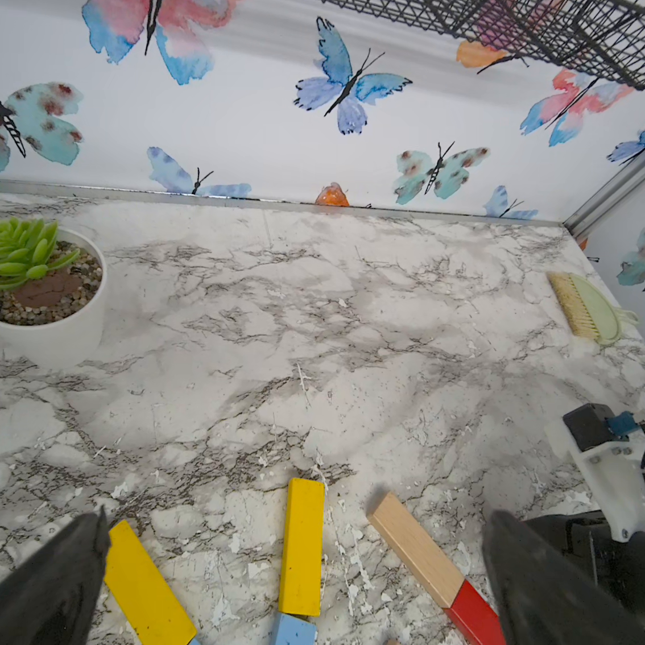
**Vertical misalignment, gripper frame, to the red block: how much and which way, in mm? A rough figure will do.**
down 263 millimeters

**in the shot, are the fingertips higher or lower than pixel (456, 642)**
higher

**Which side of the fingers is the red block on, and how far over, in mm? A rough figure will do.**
right 151 millimeters

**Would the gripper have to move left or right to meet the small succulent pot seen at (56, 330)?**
left

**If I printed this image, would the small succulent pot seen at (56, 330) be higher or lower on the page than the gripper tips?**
higher

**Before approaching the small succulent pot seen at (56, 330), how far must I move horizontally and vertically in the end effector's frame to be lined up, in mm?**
left 168 millimeters, then down 50 millimeters

